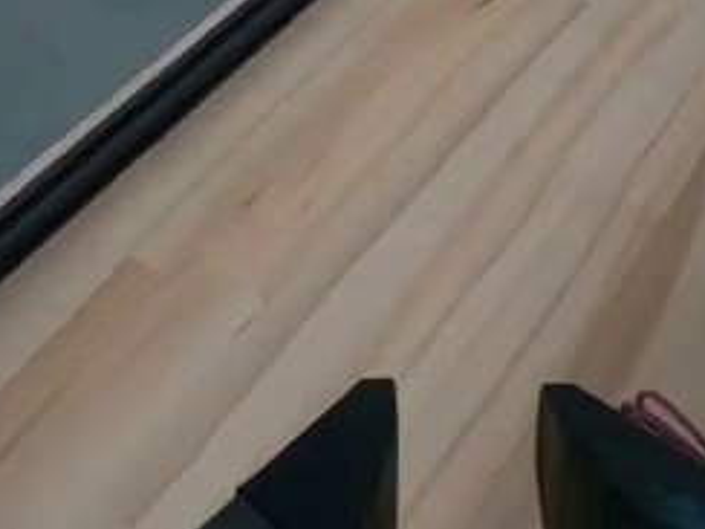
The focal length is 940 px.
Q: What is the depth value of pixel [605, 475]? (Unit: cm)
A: The estimated depth of pixel [605, 475] from the camera is 8.1 centimeters.
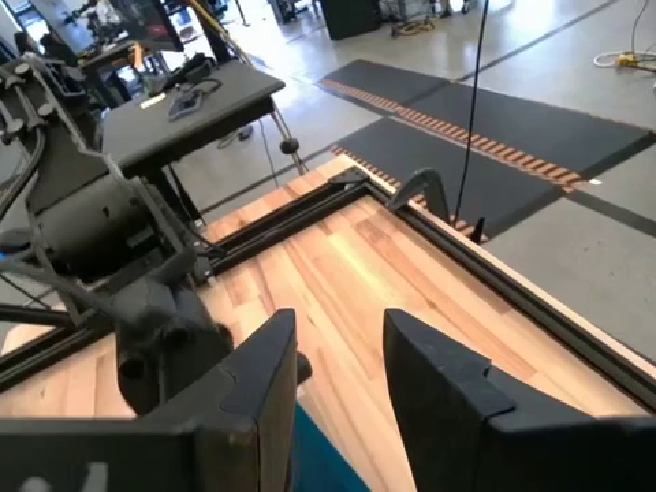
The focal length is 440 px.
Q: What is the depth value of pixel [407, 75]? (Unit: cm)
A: The estimated depth of pixel [407, 75] from the camera is 354.8 centimeters.
